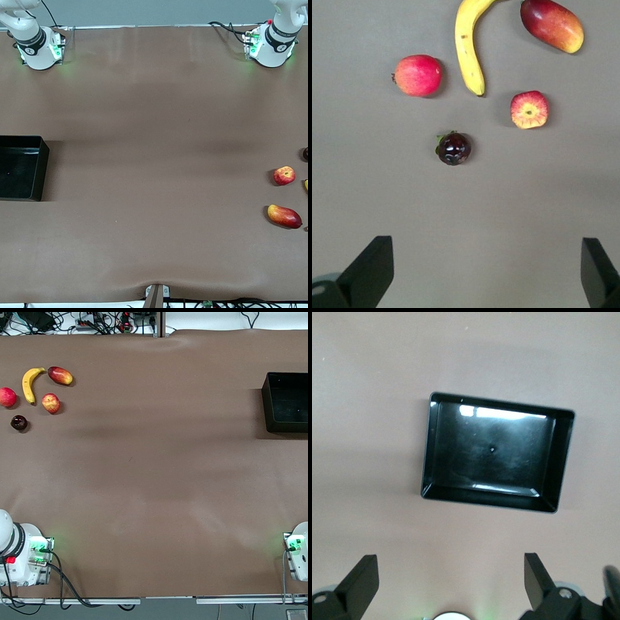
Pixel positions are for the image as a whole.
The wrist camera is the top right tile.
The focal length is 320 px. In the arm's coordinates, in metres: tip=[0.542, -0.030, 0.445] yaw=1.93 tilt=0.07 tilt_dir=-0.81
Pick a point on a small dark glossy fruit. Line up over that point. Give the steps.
Small dark glossy fruit: pixel (455, 149)
Spot straight below the gripper: (518, 138)
Error right in the image ≈ -0.110 m
Error up in the image ≈ -0.012 m
Image right, in the arm's axes = (cos(yaw), sin(yaw)) = (cos(1.93), sin(1.93)) = (-0.352, 0.936)
Image up, in the arm's axes = (-sin(yaw), cos(yaw)) = (-0.936, -0.352)
Move = error right · image right + error up · image up = -0.110 · (-0.352, 0.936) + (-0.012) · (-0.936, -0.352) = (0.050, -0.099) m
Target = tip + move = (0.542, -0.030) + (0.050, -0.099) = (0.592, -0.129) m
Length of the move = √(0.050² + (-0.099)²) = 0.111 m
Already lined up (within 0.02 m)? 0.111 ≥ 0.02, so no
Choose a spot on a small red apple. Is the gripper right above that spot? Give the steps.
Small red apple: pixel (528, 109)
Spot straight below the gripper: (518, 138)
Error right in the image ≈ 0.021 m
Error up in the image ≈ 0.056 m
Image right, in the arm's axes = (cos(yaw), sin(yaw)) = (cos(1.93), sin(1.93)) = (-0.352, 0.936)
Image up, in the arm's axes = (-sin(yaw), cos(yaw)) = (-0.936, -0.352)
Move = error right · image right + error up · image up = 0.021 · (-0.352, 0.936) + 0.056 · (-0.936, -0.352) = (-0.060, 0.000) m
Target = tip + move = (0.542, -0.030) + (-0.060, 0.000) = (0.482, -0.030) m
Length of the move = √((-0.060)² + 0.000²) = 0.060 m
Lined up (within 0.02 m)? 0.060 ≥ 0.02, so no
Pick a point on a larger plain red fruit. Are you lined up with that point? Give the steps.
Larger plain red fruit: pixel (418, 75)
Spot straight below the gripper: (518, 138)
Error right in the image ≈ -0.162 m
Error up in the image ≈ 0.117 m
Image right, in the arm's axes = (cos(yaw), sin(yaw)) = (cos(1.93), sin(1.93)) = (-0.352, 0.936)
Image up, in the arm's axes = (-sin(yaw), cos(yaw)) = (-0.936, -0.352)
Move = error right · image right + error up · image up = -0.162 · (-0.352, 0.936) + 0.117 · (-0.936, -0.352) = (-0.052, -0.193) m
Target = tip + move = (0.542, -0.030) + (-0.052, -0.193) = (0.490, -0.223) m
Length of the move = √((-0.052)² + (-0.193)²) = 0.200 m
Lined up (within 0.02 m)? 0.200 ≥ 0.02, so no
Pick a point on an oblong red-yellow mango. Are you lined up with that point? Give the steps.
Oblong red-yellow mango: pixel (552, 23)
Spot straight below the gripper: (518, 138)
Error right in the image ≈ 0.063 m
Error up in the image ≈ 0.195 m
Image right, in the arm's axes = (cos(yaw), sin(yaw)) = (cos(1.93), sin(1.93)) = (-0.352, 0.936)
Image up, in the arm's axes = (-sin(yaw), cos(yaw)) = (-0.936, -0.352)
Move = error right · image right + error up · image up = 0.063 · (-0.352, 0.936) + 0.195 · (-0.936, -0.352) = (-0.205, -0.010) m
Target = tip + move = (0.542, -0.030) + (-0.205, -0.010) = (0.337, -0.040) m
Length of the move = √((-0.205)² + (-0.010)²) = 0.205 m
Lined up (within 0.02 m)? 0.205 ≥ 0.02, so no
